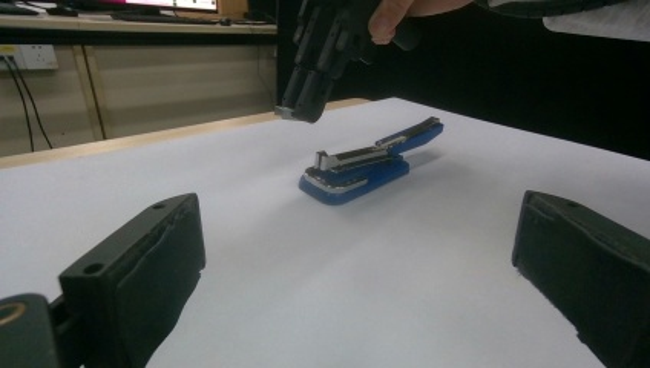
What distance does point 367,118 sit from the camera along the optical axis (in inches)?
23.18

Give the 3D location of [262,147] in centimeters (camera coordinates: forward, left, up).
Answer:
(42.9, 8.0, 4.7)

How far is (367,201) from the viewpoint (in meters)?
0.326

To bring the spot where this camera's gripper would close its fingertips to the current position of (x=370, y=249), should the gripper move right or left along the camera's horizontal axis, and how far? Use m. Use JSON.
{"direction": "right", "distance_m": 0.026}

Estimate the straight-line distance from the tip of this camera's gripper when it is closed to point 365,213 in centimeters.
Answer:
19.5

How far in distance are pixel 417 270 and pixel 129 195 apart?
0.259 m

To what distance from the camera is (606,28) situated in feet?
0.848

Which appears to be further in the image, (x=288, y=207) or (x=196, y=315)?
(x=288, y=207)

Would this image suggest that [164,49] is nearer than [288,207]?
No

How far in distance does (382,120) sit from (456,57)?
43.9 cm

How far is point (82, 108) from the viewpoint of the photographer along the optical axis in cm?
128.9

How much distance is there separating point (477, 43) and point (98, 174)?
85.9 centimetres

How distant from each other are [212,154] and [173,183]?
0.257 ft

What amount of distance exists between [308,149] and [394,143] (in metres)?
0.113

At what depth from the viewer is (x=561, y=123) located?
0.751m

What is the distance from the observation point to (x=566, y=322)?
20.7 cm

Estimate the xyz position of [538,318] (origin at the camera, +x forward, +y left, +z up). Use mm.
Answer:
(210, -136, -85)

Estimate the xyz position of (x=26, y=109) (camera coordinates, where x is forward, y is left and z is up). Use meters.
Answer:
(1.180, 1.066, 0.267)

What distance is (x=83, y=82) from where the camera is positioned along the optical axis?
1261mm

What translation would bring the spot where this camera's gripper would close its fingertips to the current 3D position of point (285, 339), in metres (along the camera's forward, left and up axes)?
(0.070, 0.031, -0.078)

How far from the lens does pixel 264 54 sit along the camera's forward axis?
1752 mm

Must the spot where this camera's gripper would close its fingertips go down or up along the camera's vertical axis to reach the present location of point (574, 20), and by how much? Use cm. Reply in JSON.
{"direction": "up", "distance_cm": 14.0}

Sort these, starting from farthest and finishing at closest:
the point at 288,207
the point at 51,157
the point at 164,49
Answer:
the point at 164,49, the point at 51,157, the point at 288,207

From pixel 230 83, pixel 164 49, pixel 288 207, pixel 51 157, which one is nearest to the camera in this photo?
pixel 288 207

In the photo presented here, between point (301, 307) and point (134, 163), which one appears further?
point (134, 163)

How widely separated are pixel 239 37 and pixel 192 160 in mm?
1443

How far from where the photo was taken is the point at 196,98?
1.591 metres
